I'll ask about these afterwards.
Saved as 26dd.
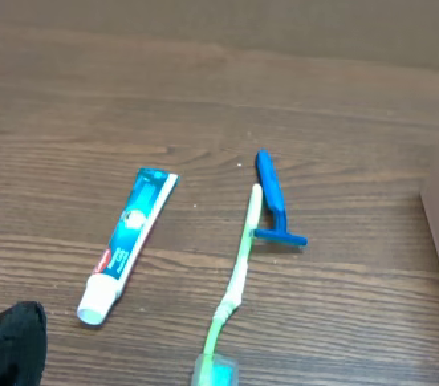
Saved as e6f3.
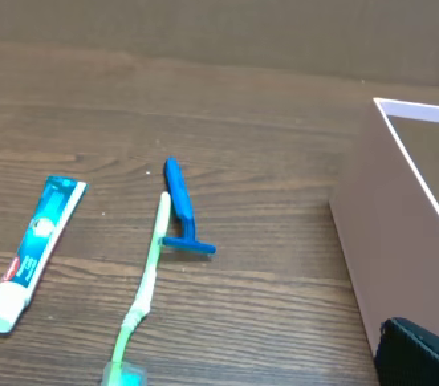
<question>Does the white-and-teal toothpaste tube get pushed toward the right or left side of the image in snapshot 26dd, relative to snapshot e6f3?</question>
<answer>right</answer>
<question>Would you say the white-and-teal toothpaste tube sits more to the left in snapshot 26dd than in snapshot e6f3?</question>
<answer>no</answer>
